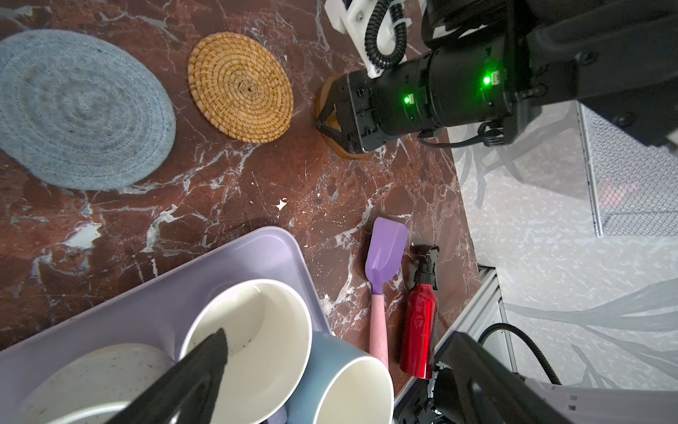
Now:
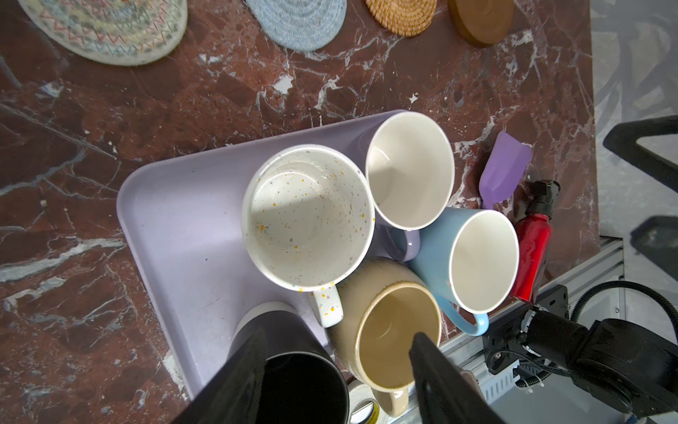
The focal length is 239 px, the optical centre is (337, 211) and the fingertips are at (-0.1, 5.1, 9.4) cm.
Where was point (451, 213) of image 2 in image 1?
[323, 354]
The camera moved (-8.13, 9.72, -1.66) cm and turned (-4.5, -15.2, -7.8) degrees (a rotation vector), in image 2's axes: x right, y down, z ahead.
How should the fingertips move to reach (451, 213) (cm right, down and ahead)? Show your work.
In image 1: (323, 354)
Lens distortion: small
With the camera's turn undone = (323, 354) rotated by (4.5, 15.2, 7.8) degrees = (369, 332)
Disparity in y = 332 − 213 = 119 px
Pixels from centre = 332 − 211 = 121 px
Depth = (focal length × move down − pixels from centre × move ahead) ÷ disparity = (239 × 9.72 − 121 × (-1.66)) ÷ 119 = (2323.08 − (-200.86)) ÷ 119 = 2523.94 ÷ 119 = 21.2 cm
Right of the camera = (x − centre x) × depth ÷ focal length = (451 − 337) × 21.2 ÷ 239 = 10.1 cm
Down from the camera = (y − centre y) × depth ÷ focal length = (213 − 211) × 21.2 ÷ 239 = 0.2 cm
From the fingertips = (right, down, depth) − fingertips = (10.1, 0.2, 21.2) − (-0.1, 5.1, 9.4) = (10.2, -4.9, 11.8) cm
Would closing now pinch that exact spot? no
